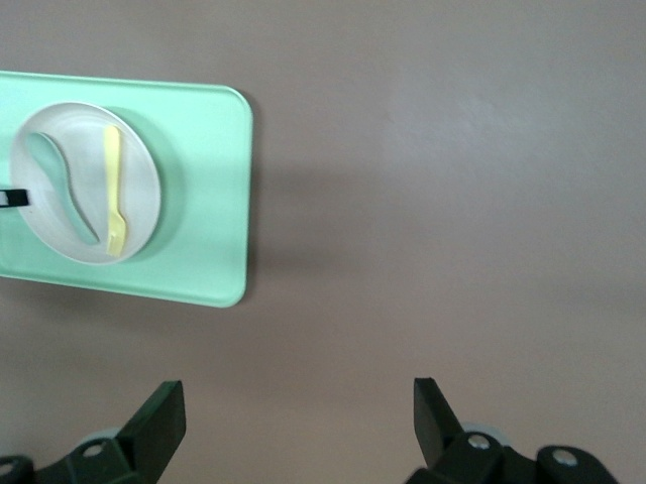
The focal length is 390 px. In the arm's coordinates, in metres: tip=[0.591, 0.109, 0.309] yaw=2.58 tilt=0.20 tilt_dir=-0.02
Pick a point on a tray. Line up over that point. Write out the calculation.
Tray: pixel (194, 126)
Spot straight below the gripper: (357, 237)
Error right in the picture ≈ -0.190 m
Error up in the picture ≈ 0.132 m
Picture right, in the arm's axes = (cos(yaw), sin(yaw)) = (cos(2.58), sin(2.58)) = (-0.846, 0.533)
Picture up, in the arm's axes = (-sin(yaw), cos(yaw)) = (-0.533, -0.846)
Move = error right · picture right + error up · picture up = -0.190 · (-0.846, 0.533) + 0.132 · (-0.533, -0.846) = (0.090, -0.213) m
New position = tip + move = (0.591, 0.109) + (0.090, -0.213) = (0.681, -0.104) m
Distance to move = √(0.090² + (-0.213)²) = 0.231 m
Already lined up (within 0.02 m)? 0.231 ≥ 0.02, so no
